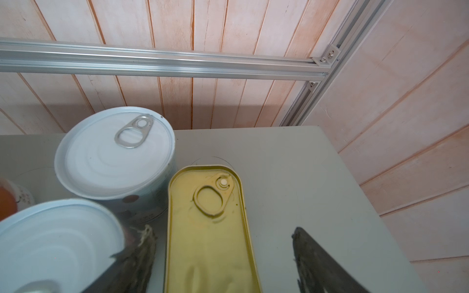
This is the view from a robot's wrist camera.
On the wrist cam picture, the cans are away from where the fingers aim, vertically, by 29 mm up.
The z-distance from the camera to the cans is 115 mm.
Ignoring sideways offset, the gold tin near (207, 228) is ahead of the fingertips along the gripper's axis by 12 mm.
